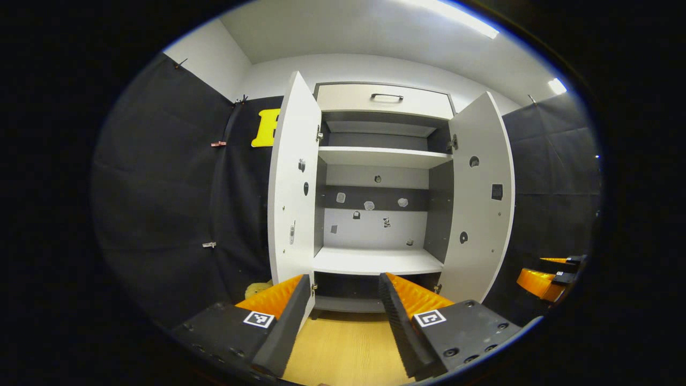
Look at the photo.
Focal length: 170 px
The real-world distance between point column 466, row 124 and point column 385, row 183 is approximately 0.493 meters.
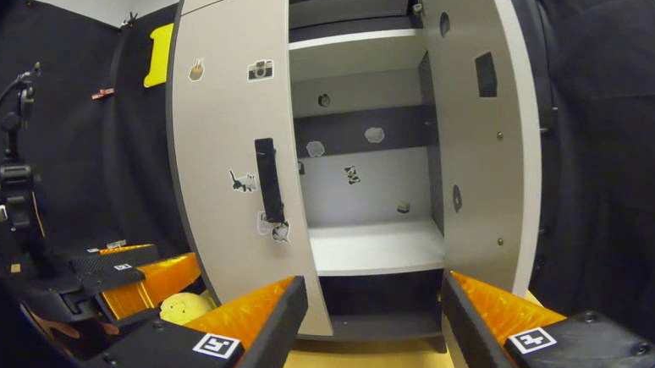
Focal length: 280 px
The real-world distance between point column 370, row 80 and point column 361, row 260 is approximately 0.446 meters.
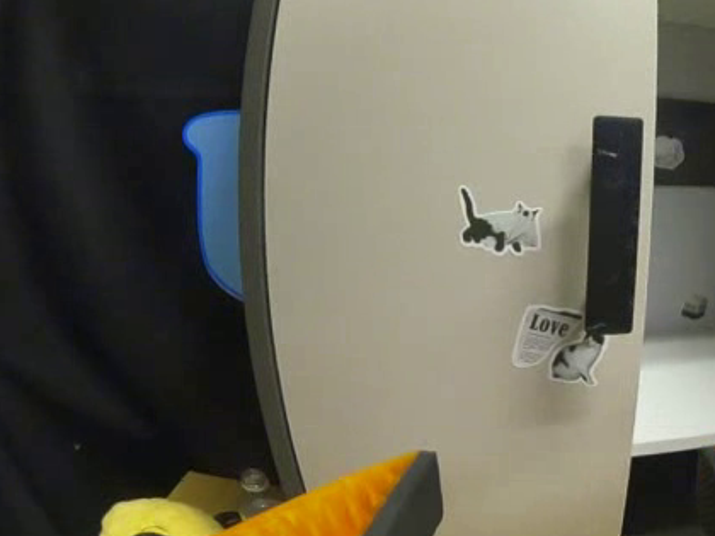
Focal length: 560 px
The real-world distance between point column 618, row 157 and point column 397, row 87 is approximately 0.144 meters.
